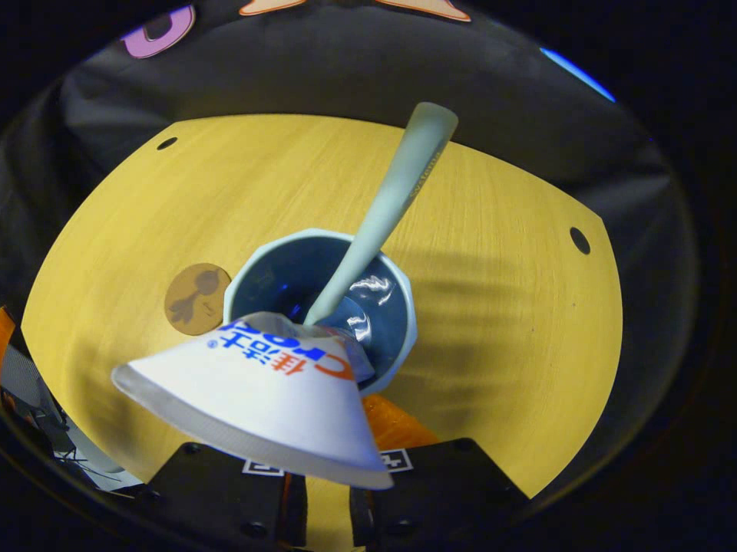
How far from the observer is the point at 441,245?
256mm

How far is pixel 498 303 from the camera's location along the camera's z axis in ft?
0.753

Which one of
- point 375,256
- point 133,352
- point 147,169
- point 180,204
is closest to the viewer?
point 375,256

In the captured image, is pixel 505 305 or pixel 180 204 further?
pixel 180 204

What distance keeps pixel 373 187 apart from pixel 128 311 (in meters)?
0.350

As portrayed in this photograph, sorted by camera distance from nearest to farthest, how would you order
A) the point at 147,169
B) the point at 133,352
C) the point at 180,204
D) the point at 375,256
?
the point at 375,256 → the point at 133,352 → the point at 180,204 → the point at 147,169

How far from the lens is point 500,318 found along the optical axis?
22.2 cm

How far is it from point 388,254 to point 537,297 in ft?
0.613

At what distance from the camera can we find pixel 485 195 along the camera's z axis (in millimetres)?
303

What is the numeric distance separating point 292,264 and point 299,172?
0.244m

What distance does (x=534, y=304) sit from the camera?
0.761 feet

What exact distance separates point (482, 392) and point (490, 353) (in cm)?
4.4

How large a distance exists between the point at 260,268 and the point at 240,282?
0.039ft

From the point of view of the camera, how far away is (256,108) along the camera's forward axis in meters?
0.367

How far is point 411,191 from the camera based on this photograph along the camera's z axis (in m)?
0.089

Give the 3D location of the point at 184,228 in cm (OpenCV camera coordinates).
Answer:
(-22.4, -7.0, 23.8)

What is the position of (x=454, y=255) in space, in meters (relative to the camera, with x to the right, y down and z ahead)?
(0.093, -0.025, 0.251)

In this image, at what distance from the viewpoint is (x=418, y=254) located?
0.250m

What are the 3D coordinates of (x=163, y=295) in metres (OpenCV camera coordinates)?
(-0.220, 0.023, 0.198)

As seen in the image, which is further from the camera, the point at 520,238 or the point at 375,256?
the point at 520,238

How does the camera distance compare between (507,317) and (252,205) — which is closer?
(507,317)

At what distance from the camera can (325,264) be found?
0.123 meters

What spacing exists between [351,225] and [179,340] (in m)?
0.227
